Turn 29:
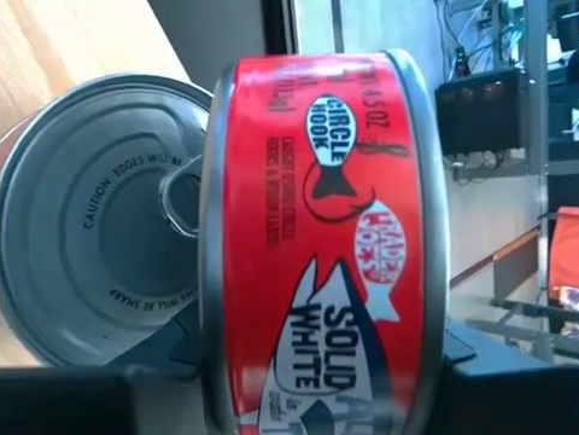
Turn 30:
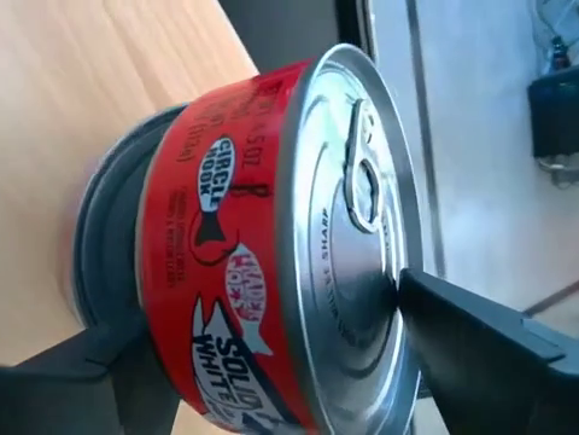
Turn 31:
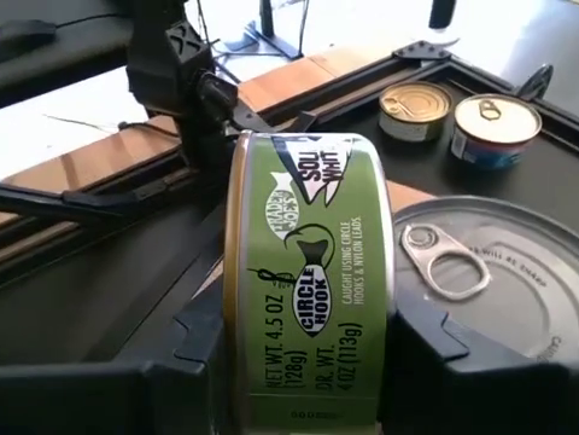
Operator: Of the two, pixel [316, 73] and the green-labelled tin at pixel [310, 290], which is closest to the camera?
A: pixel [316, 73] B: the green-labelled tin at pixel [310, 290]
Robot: B
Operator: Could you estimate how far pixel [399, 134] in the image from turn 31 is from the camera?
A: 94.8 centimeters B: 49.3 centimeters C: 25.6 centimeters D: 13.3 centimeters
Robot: B
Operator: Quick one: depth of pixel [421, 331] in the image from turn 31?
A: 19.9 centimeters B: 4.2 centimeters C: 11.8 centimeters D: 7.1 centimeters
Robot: D
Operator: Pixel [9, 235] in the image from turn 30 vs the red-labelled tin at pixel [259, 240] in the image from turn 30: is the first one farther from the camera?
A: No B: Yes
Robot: B
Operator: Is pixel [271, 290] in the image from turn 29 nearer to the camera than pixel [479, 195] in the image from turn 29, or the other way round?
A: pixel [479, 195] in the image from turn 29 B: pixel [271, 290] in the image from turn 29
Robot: B
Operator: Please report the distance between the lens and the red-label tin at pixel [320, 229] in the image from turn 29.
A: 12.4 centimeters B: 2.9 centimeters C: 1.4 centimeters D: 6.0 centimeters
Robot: D
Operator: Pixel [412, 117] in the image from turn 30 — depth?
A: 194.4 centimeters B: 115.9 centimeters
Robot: A
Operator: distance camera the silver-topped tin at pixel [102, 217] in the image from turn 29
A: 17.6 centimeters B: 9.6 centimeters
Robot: B
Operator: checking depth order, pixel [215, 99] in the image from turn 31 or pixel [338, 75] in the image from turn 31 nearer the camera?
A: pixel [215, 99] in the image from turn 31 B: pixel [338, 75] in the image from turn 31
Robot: A
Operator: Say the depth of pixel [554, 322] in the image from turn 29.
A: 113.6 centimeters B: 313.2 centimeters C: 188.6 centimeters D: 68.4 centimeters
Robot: B
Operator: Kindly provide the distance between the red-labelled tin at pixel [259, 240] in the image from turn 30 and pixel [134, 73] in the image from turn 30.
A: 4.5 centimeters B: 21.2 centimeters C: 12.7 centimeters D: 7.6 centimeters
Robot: C
